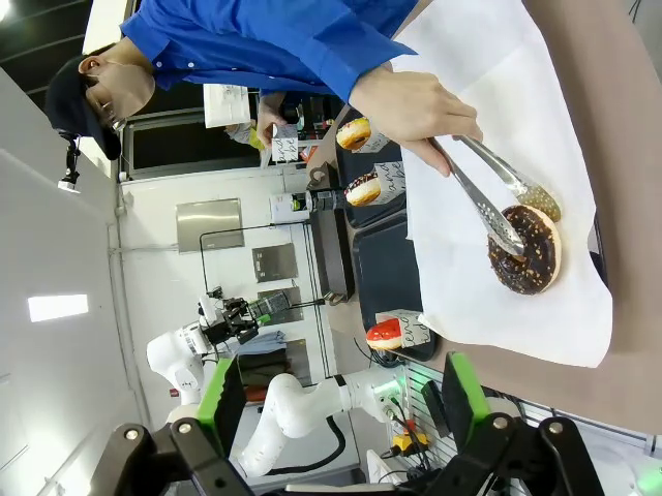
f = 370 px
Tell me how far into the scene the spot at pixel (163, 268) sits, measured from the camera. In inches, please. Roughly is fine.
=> 118
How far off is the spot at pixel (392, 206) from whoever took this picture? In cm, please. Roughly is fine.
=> 71
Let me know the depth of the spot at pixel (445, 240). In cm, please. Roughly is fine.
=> 49
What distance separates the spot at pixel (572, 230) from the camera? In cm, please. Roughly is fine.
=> 30
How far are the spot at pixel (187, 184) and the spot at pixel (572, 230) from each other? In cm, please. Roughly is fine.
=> 324
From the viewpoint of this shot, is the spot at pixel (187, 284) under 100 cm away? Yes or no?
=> no
